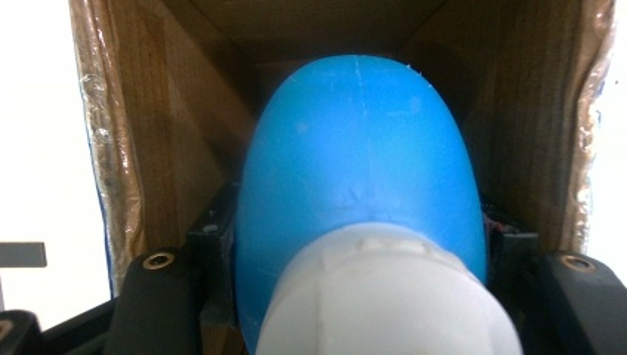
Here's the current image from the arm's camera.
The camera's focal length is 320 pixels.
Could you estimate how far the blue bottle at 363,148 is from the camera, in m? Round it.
0.07 m

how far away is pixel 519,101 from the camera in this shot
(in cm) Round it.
8 cm

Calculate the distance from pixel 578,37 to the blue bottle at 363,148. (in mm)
50 mm

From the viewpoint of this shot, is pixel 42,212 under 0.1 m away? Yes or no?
no

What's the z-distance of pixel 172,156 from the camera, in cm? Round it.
8 cm

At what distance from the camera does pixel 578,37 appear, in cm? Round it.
7 cm

